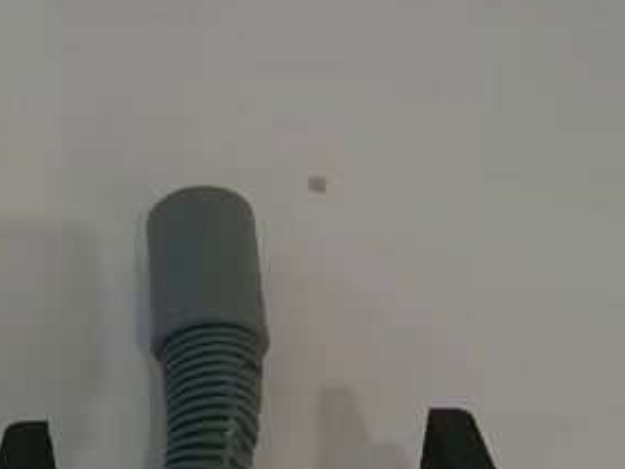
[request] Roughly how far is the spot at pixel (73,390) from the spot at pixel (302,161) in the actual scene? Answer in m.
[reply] 0.098 metres
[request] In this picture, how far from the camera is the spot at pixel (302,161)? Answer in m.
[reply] 0.263 metres
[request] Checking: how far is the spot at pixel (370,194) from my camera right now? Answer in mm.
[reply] 260 millimetres
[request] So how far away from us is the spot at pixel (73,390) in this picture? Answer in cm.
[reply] 20.9 centimetres
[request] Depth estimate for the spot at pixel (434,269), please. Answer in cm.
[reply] 24.5 centimetres
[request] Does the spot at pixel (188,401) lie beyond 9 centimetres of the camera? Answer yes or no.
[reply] yes
